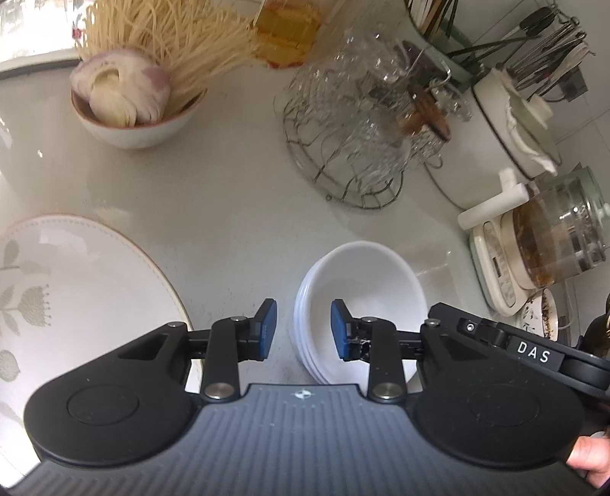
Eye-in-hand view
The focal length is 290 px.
[INFO] the stacked white bowls depth (from camera): 20.9 cm
[INFO] additional distance the surface at [109, 203] beyond the surface at [108, 349]: 4.0 cm
[INFO] floral plate visible: Yes
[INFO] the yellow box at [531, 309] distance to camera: No yellow box in view
